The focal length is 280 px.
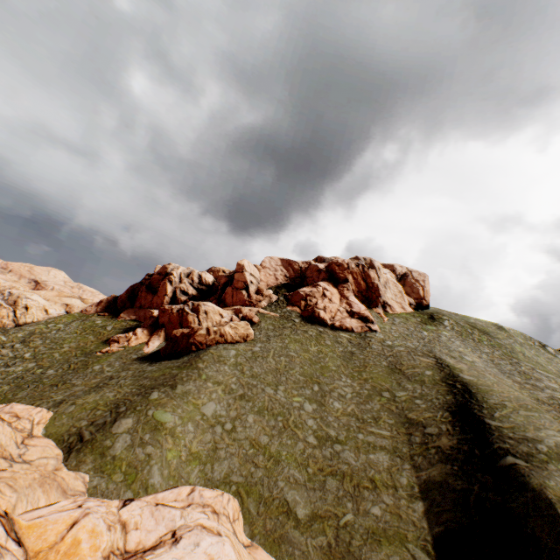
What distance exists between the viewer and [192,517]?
1200cm

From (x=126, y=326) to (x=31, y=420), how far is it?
88.8ft

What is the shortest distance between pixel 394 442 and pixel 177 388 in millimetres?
18433

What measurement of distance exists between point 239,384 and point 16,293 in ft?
145

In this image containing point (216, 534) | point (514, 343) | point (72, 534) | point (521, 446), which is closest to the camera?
point (72, 534)

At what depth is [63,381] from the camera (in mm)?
28375

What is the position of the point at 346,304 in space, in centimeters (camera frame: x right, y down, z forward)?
(1148, 418, 4866)

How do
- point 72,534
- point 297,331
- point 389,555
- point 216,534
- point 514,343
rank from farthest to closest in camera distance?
point 514,343 > point 297,331 > point 389,555 > point 216,534 > point 72,534

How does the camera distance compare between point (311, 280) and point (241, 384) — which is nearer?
point (241, 384)

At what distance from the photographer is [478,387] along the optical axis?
26.8 metres

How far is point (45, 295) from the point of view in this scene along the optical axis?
54156 millimetres

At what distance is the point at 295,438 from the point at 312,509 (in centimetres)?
559

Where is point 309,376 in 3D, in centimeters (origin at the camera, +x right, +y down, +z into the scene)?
(321, 1059, 3067)

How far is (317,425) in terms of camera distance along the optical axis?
23.7m

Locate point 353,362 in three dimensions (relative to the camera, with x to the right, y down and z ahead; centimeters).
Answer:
(913, 1034, 3500)

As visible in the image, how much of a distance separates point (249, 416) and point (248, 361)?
7.75 metres

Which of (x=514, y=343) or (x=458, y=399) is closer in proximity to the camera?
(x=458, y=399)

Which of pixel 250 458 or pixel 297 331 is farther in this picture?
pixel 297 331

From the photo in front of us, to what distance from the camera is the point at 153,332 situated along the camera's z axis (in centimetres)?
4175

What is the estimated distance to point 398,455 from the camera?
20.7 meters

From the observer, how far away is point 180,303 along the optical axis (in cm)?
5216

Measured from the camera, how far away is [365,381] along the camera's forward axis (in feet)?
102

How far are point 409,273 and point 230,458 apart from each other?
55.1m
